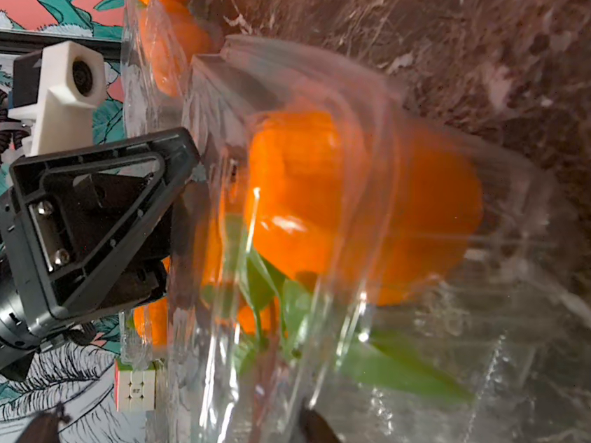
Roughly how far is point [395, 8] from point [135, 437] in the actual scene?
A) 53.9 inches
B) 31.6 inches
B)
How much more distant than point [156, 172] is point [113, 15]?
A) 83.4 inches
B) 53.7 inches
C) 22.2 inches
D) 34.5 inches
C)
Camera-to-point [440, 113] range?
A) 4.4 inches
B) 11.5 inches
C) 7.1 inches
C)
